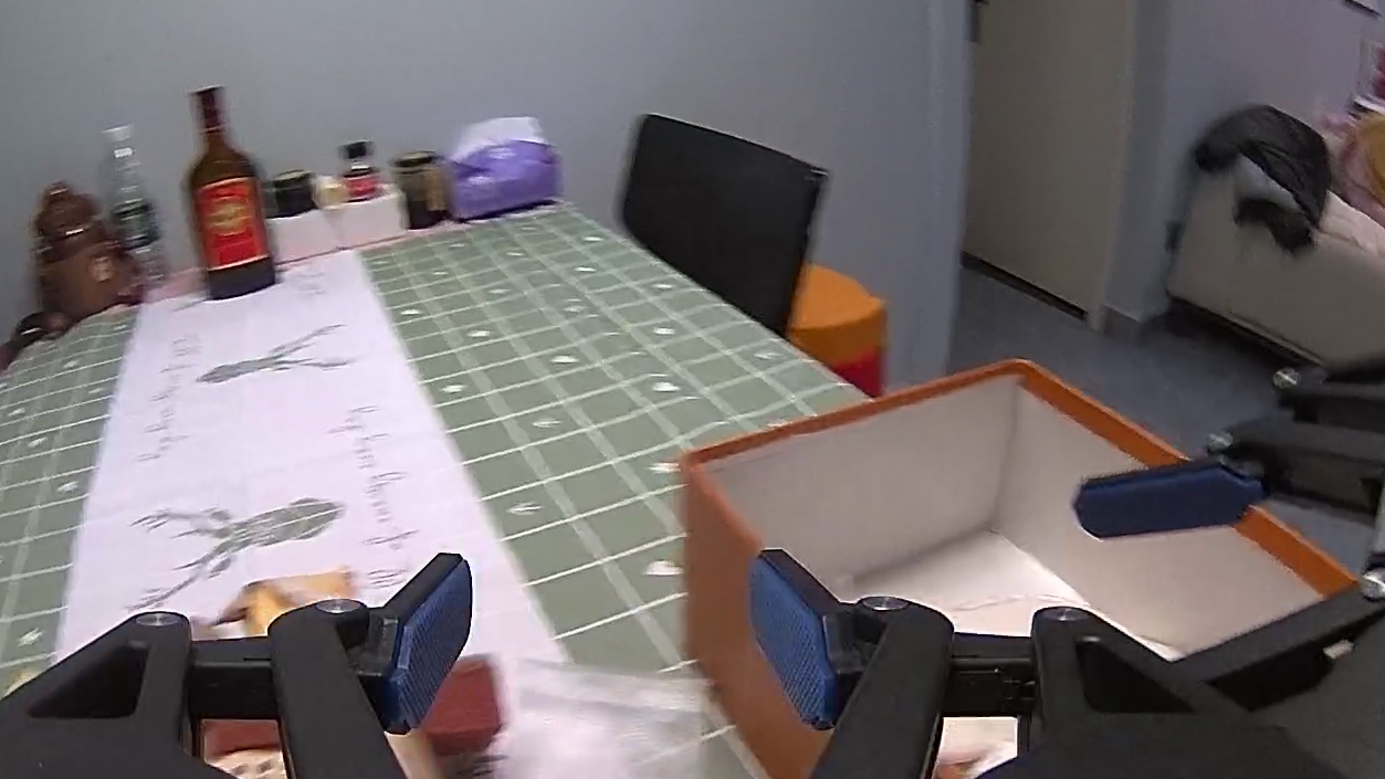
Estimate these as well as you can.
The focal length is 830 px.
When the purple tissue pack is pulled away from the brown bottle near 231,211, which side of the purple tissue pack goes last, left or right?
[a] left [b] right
[a]
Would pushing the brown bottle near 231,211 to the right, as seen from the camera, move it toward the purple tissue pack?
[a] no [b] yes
[b]
